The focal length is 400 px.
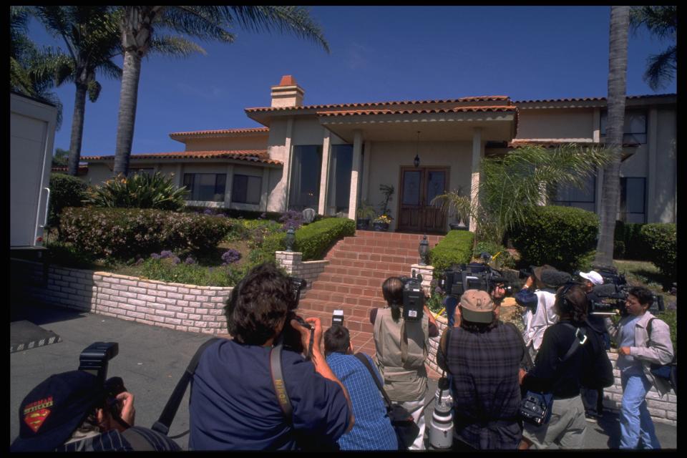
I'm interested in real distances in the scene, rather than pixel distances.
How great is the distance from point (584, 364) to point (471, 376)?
0.96 metres

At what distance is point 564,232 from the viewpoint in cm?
770

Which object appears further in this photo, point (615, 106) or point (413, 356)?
point (615, 106)

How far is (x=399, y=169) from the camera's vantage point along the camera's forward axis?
14.0 metres

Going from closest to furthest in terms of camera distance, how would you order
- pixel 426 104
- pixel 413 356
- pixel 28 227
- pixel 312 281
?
pixel 413 356 → pixel 28 227 → pixel 312 281 → pixel 426 104

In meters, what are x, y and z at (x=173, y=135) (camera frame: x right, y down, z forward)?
(-8.75, -4.81, 20.62)

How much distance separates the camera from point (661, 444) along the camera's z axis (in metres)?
3.28

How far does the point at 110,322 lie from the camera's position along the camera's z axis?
683cm

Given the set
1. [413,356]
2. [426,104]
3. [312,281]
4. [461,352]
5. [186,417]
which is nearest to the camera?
[461,352]

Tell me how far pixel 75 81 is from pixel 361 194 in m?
12.9

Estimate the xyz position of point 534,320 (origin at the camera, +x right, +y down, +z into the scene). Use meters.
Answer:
(2.05, 0.97, 4.28)

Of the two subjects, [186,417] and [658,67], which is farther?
[658,67]

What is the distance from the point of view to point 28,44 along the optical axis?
17891 millimetres

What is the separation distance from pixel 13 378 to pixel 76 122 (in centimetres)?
1703

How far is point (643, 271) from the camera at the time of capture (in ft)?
25.8

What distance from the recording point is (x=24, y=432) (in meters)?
1.58

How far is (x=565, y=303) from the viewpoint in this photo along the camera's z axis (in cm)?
296

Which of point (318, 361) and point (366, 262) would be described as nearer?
point (318, 361)

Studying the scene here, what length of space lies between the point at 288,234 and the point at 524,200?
503 cm

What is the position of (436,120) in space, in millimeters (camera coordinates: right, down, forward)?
(2570, -3006, 11109)

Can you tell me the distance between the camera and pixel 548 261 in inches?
315

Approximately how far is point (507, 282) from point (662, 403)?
7.18 ft

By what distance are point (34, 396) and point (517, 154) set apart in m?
8.91
